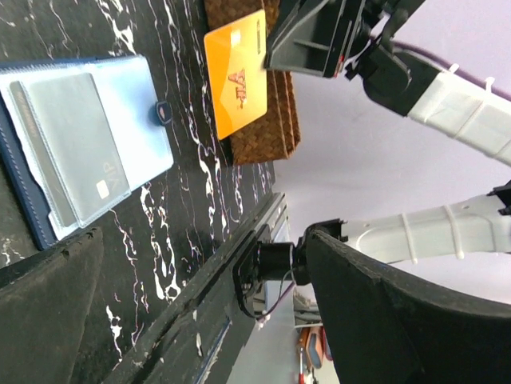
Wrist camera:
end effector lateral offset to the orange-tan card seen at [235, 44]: 2.1 centimeters right
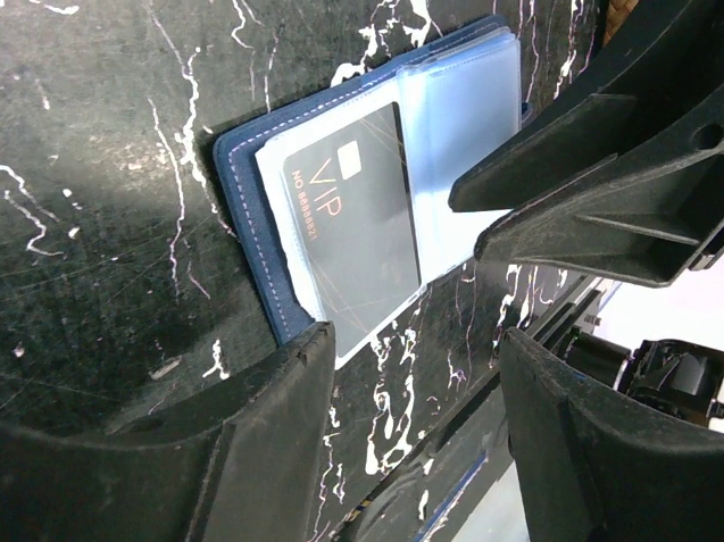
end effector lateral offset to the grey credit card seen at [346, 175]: 2.3 centimeters left
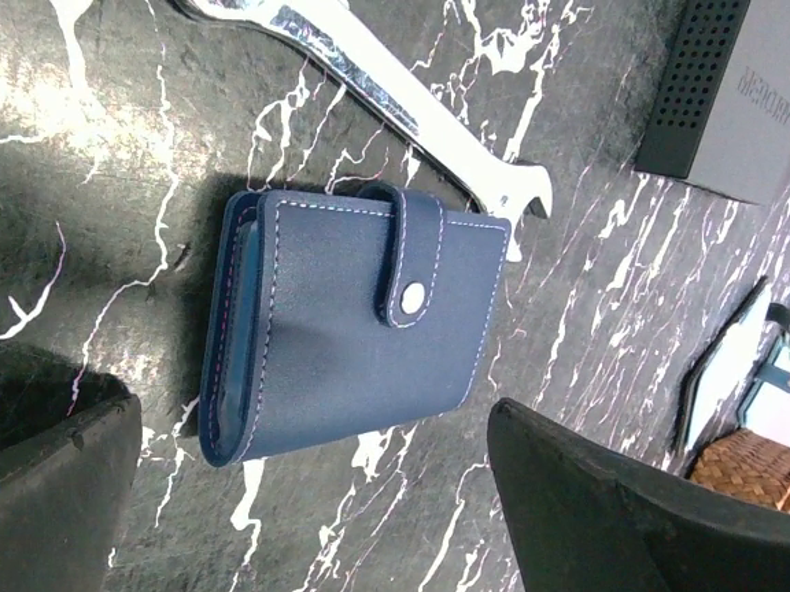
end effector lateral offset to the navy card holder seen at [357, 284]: 1.3 centimeters right
